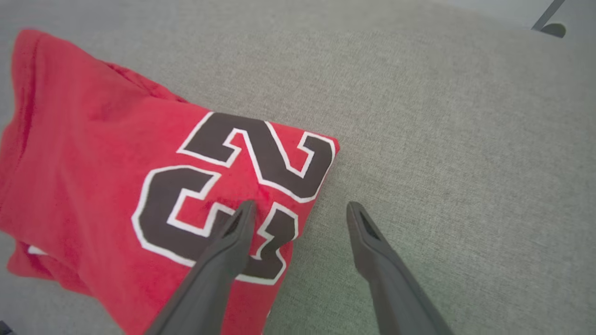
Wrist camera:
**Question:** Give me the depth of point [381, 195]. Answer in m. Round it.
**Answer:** Around 0.15 m

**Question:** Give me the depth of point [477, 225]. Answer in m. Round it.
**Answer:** Around 0.14 m

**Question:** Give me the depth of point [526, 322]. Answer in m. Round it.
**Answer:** Around 0.12 m

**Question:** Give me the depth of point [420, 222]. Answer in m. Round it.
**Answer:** Around 0.14 m

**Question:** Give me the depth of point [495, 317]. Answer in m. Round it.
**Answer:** Around 0.12 m

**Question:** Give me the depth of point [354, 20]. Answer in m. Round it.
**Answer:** Around 0.23 m

